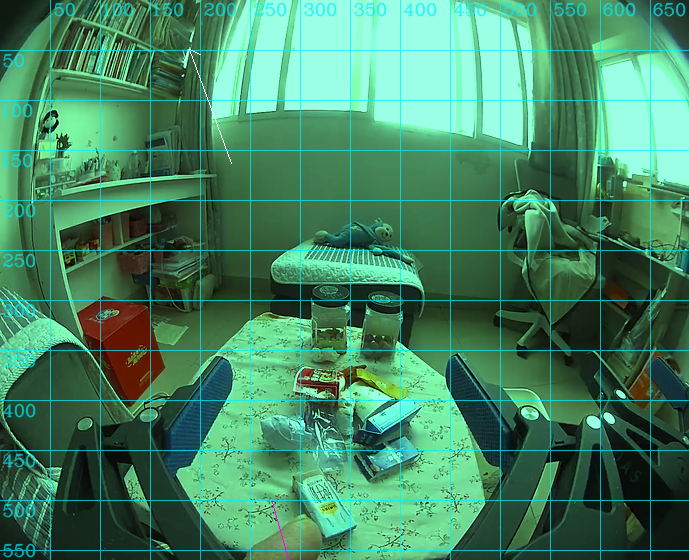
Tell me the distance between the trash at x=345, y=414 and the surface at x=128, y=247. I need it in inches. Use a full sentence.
The segment joining the trash at x=345, y=414 and the surface at x=128, y=247 has a length of 56.5 inches.
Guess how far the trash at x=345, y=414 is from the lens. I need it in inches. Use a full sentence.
The trash at x=345, y=414 appears at a camera distance of 18.1 inches.
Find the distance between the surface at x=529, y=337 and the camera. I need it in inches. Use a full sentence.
The z-distance from the camera to the surface at x=529, y=337 is 44.2 inches.
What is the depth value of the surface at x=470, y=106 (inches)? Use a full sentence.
The estimated depth of the surface at x=470, y=106 from the camera is 46.7 inches.
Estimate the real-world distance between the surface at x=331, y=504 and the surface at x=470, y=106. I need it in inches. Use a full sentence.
The distance from the surface at x=331, y=504 to the surface at x=470, y=106 is 72.4 inches.
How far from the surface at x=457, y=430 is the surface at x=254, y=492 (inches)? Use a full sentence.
Measured in 3D, the distance from the surface at x=254, y=492 to the surface at x=457, y=430 is 15.9 inches.
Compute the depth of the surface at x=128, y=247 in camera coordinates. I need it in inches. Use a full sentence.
Relative to the camera, the surface at x=128, y=247 sits at a depth of 44.5 inches.
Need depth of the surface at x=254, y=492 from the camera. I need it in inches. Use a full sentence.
The depth of the surface at x=254, y=492 is 12.3 inches.
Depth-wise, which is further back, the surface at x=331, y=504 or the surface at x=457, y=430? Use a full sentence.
Of the two, the surface at x=331, y=504 and the surface at x=457, y=430, the farther is the surface at x=457, y=430.
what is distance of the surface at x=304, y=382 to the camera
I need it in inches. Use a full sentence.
The estimated depth of the surface at x=304, y=382 from the camera is 18.8 inches.
